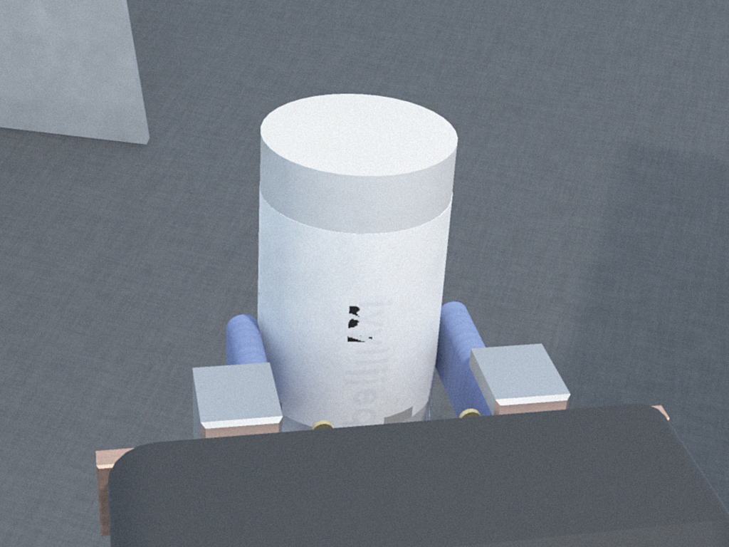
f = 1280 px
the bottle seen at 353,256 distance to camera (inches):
11.9
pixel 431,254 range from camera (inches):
12.3
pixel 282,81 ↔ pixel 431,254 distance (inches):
59.8
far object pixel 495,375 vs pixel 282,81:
pixel 282,81
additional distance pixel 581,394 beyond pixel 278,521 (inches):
45.8
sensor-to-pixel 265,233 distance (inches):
12.4
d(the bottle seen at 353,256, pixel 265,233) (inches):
1.0
